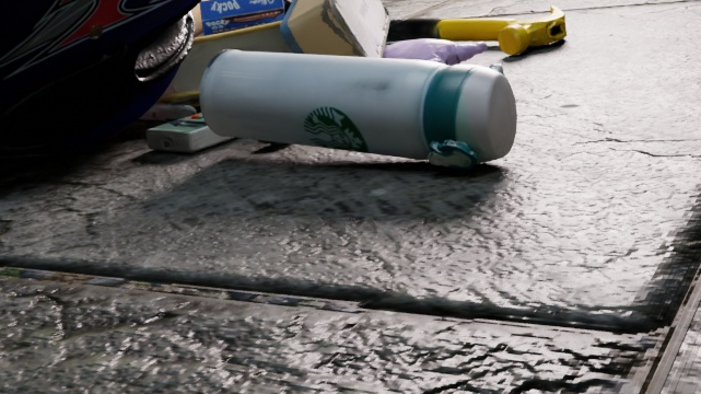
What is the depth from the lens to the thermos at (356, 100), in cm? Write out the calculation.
Edge pixels: (198, 96), (516, 120)
Real size across the view ≈ 21.7 cm
Apparent size = √((516 - 198)² + (120 - 96)²) = 319 px
Focal length ≈ 1000 px
Depth = focal length · real size / apparent size = 1000 · 21.7 / 319 = 68.0 cm
